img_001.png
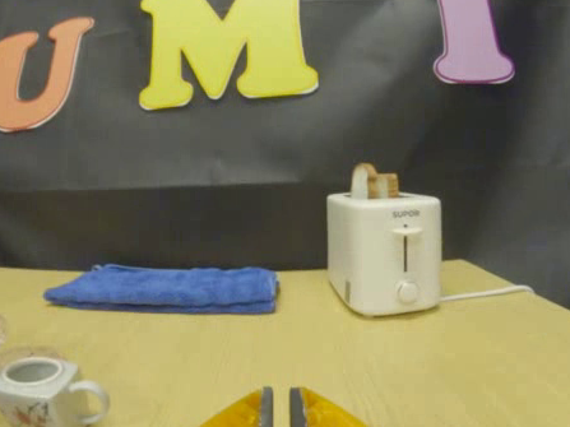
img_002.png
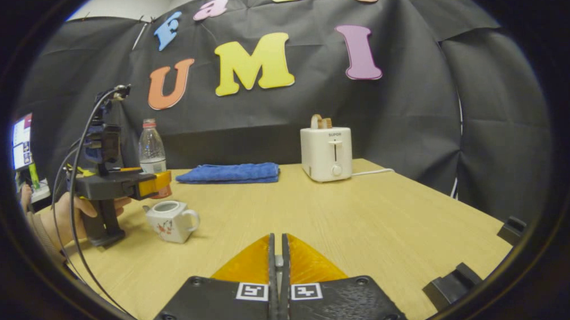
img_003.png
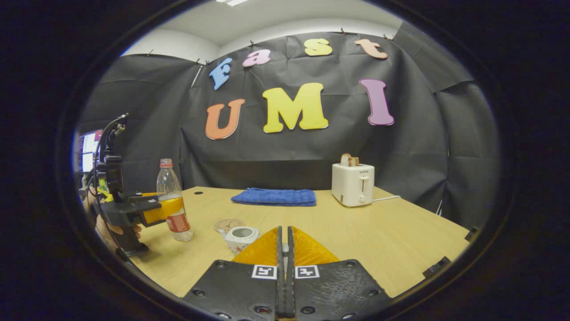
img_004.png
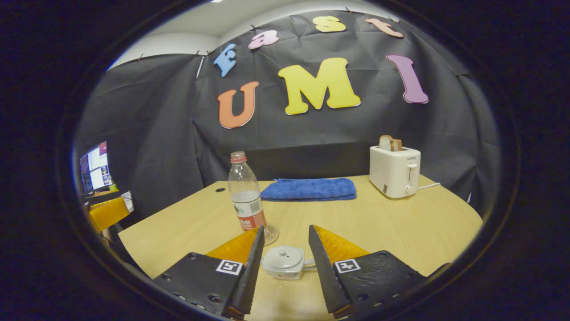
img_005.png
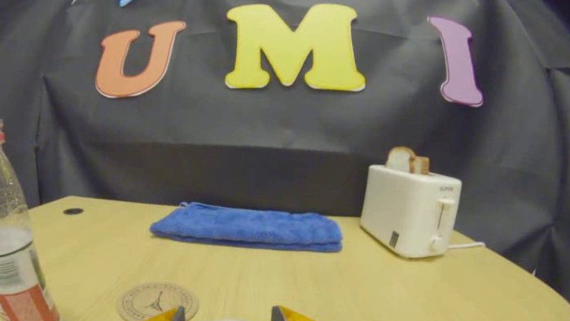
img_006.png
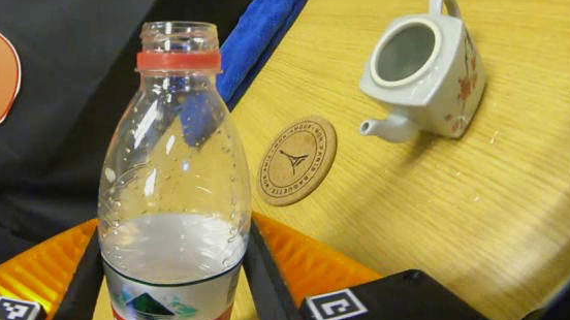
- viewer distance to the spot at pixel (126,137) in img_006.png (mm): 96
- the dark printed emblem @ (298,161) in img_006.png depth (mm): 279
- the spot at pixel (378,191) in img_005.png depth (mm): 548
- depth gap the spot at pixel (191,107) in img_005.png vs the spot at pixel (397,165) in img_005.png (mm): 127
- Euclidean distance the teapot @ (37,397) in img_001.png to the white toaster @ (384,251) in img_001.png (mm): 407
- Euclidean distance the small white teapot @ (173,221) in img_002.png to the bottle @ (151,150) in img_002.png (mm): 191
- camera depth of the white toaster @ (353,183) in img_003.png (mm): 458
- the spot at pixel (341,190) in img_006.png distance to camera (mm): 234
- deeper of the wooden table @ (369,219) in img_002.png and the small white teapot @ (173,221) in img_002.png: wooden table
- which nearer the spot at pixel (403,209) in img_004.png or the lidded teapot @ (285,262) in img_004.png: lidded teapot @ (285,262) in img_004.png
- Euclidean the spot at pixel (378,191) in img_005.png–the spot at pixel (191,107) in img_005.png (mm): 532
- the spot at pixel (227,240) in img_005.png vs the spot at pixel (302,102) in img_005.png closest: spot at pixel (227,240) in img_005.png
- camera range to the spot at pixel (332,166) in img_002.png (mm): 487
